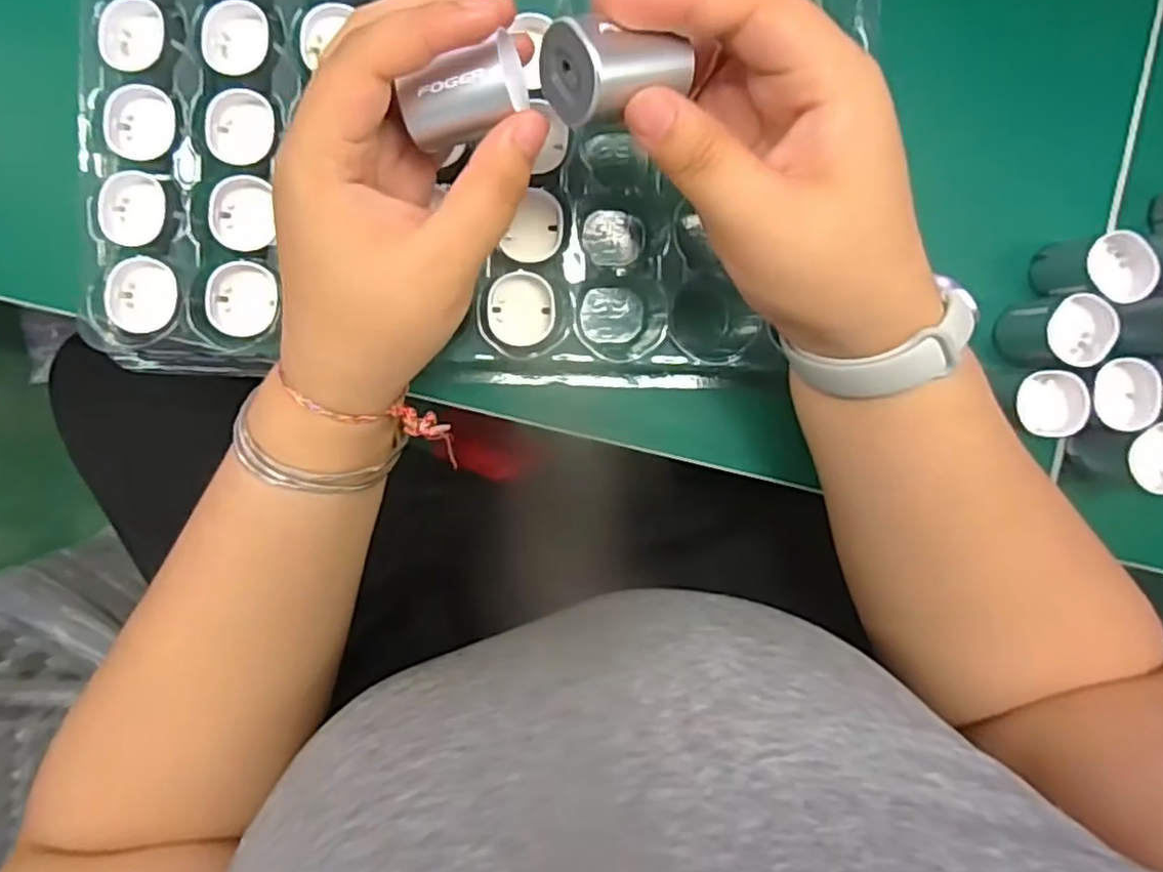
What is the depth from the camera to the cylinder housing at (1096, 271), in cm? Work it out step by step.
Edges: (1029, 262), (1162, 271)
Physical size parallel to the image plane ≈ 6.0 cm
Size in pixels = √((1162 − 1029)² + (271 − 262)²) = 133 px
Focal length ≈ 720 px
Depth = focal length × physical size ÷ size in pixels = 720 × 6.0 ÷ 133 = 32.5 cm
